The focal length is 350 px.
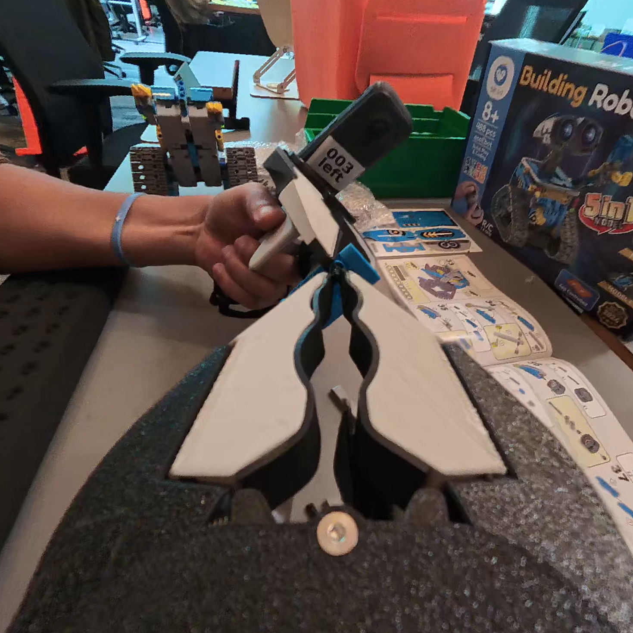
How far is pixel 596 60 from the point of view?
0.320 meters

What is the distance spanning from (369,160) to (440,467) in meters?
0.260

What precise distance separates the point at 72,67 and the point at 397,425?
1.502m

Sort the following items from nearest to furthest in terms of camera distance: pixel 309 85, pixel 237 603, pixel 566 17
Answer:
pixel 237 603, pixel 309 85, pixel 566 17

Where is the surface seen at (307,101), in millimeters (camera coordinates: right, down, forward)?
(-14, -546, 878)

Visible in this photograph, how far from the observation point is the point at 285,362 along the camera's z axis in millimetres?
90

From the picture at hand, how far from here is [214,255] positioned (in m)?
0.293

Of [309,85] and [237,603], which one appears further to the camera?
[309,85]

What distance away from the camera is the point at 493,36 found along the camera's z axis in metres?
1.198

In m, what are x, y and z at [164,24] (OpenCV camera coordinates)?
(-1.042, -2.051, 2.498)

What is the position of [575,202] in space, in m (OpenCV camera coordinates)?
(0.288, -0.126, 0.360)

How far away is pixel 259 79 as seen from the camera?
43.76 inches

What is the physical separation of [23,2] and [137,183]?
1063mm

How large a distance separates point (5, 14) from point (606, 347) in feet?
4.789

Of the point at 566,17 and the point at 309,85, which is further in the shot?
the point at 566,17

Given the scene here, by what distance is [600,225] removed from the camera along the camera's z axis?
13.41 inches

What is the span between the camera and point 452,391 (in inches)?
3.09

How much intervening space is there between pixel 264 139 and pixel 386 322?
76.3 centimetres

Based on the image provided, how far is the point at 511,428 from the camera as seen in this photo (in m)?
0.069

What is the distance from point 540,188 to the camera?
1.301ft

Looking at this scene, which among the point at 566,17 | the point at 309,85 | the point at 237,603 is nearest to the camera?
the point at 237,603

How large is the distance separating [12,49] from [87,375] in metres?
1.095
